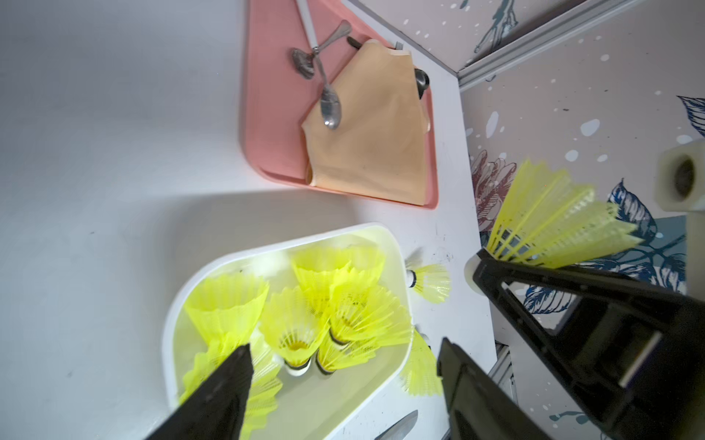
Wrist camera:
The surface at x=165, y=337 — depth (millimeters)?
145 mm

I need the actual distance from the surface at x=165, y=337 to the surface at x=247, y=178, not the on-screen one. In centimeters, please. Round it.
15 cm

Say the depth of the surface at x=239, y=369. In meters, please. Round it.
0.08 m

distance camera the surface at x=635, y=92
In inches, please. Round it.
19 in

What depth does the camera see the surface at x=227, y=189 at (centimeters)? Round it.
24 cm

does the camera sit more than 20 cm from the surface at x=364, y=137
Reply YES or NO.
YES

